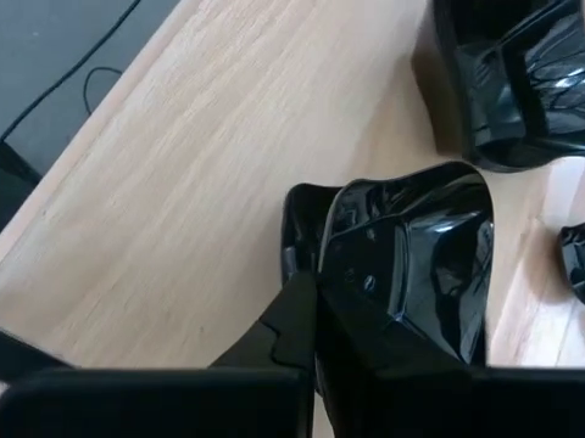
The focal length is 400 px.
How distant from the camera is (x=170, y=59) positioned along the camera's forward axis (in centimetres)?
14.9

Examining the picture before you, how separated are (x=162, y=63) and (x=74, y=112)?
994 mm

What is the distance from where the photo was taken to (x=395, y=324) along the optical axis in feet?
0.243

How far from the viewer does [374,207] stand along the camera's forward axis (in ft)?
0.409

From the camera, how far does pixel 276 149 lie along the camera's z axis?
0.162m

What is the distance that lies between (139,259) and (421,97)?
149mm

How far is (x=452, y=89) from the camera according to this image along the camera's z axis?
0.162 metres

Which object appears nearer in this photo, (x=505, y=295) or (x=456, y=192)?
(x=456, y=192)

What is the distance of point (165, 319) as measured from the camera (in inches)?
5.47

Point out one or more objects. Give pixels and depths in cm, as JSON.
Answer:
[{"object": "glossy black plate", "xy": [416, 263], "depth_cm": 12.2}]

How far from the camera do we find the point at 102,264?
13.3 centimetres

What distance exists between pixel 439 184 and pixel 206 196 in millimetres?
83

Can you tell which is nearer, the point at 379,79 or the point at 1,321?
the point at 1,321

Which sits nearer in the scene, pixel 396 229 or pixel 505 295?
pixel 396 229

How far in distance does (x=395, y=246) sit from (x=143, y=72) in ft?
0.363

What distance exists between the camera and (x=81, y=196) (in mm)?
132

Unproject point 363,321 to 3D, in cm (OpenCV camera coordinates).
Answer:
(1.3, 1.9, 7.5)

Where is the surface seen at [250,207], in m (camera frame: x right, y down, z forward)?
(-0.017, -0.005, 0.155)
